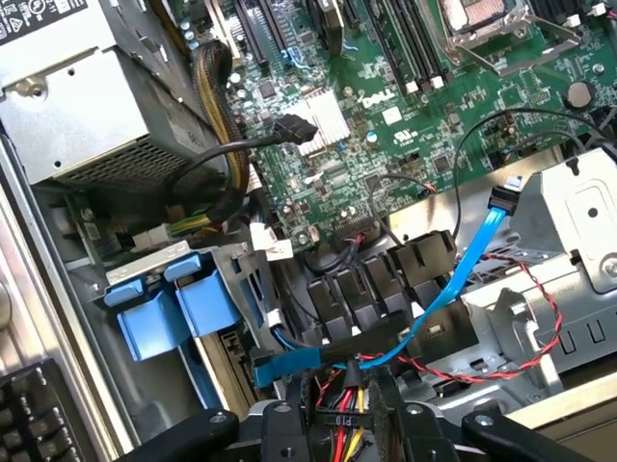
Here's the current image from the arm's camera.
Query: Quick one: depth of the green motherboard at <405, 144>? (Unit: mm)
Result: 318 millimetres.
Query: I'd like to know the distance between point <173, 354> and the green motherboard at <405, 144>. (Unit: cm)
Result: 24 centimetres.
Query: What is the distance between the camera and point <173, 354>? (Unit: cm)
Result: 24 centimetres.
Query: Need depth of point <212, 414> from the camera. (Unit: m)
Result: 0.09 metres.
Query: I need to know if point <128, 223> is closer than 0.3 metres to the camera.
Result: Yes.
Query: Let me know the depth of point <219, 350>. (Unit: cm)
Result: 19 centimetres.
